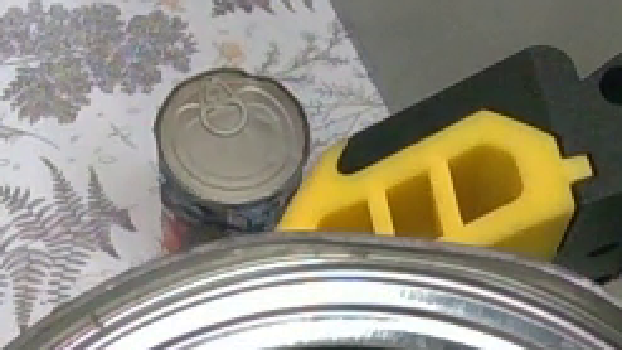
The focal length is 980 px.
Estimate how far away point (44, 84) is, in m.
0.589
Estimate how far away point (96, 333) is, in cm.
7.6
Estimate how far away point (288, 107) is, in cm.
48.1
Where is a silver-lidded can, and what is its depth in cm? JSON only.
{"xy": [230, 129], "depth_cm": 47.2}
